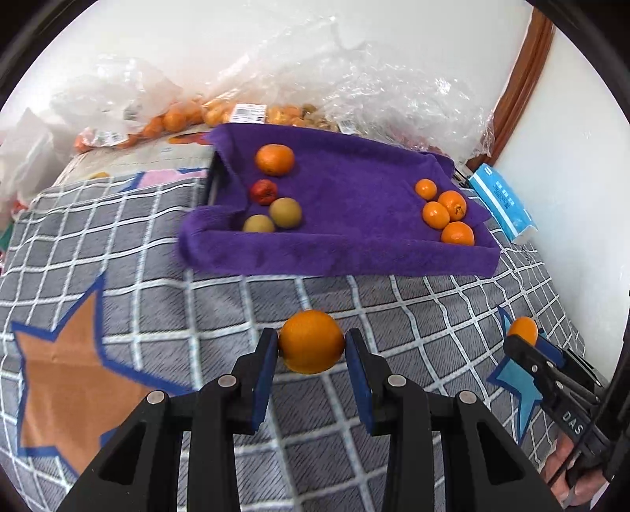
quick q: the red fruit seen at x=264, y=192 farther from cam than the point at x=148, y=292? (yes/no)

yes

If I'm looking through this camera, how far away is the point at x=138, y=369?

11.6 centimeters

Please report the distance between the lens and the purple towel-lined tray seen at x=339, y=260.

18.0 centimeters

Which of the point at x=266, y=305 and the point at x=497, y=321 is at the greater distance from the camera?

the point at x=497, y=321

Between the point at x=484, y=419 and the point at x=289, y=243, what's closest to the camera?

the point at x=484, y=419

Does the point at x=378, y=375 lie beyond 10 centimeters of the camera? (yes/no)

no

